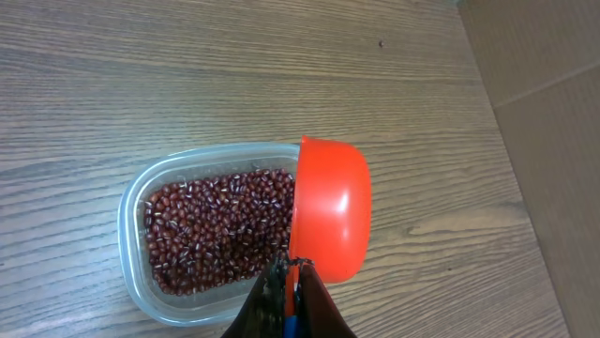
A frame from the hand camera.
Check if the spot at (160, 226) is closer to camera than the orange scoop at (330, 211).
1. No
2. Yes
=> 1.
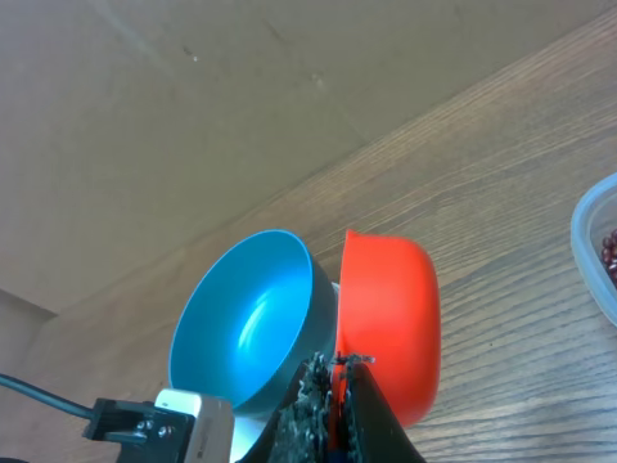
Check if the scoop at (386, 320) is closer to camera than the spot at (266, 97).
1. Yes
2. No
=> 1.
